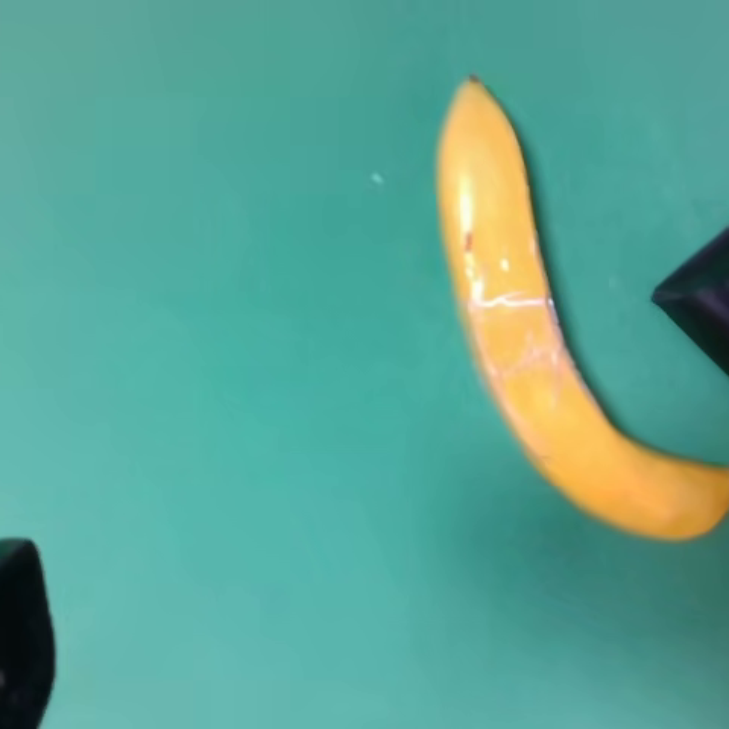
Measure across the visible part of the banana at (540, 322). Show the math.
Actual span ≈ 16.8 cm
Edges: (437, 170), (687, 538)
Apparent span = √((687 - 437)² + (538 - 170)²) = 445 px
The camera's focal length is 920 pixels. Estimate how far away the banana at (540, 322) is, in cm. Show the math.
Distance from the camera = focal length · actual span / apparent span = 920 · 16.8 / 445 = 34.7 cm
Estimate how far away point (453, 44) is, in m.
0.347
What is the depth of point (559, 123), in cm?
35.0
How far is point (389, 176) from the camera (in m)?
0.349
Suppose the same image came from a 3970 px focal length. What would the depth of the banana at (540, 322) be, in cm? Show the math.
Distance from the camera = focal length · actual span / apparent span = 3970 · 16.8 / 445 = 149.9 cm
